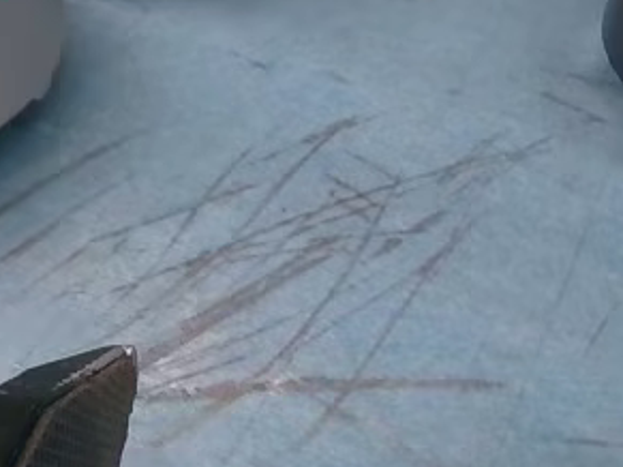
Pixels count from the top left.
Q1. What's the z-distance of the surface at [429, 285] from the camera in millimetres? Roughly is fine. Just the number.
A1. 157

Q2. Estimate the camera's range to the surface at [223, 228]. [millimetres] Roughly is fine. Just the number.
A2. 165

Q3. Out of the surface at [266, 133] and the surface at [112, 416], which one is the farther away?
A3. surface at [266, 133]

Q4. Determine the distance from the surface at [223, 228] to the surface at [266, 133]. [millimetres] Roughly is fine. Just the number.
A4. 28

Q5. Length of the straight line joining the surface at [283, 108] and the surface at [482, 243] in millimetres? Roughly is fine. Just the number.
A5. 55

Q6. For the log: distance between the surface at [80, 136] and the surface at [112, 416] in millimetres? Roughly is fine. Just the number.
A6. 100

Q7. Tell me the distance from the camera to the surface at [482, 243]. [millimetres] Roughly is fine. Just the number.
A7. 165

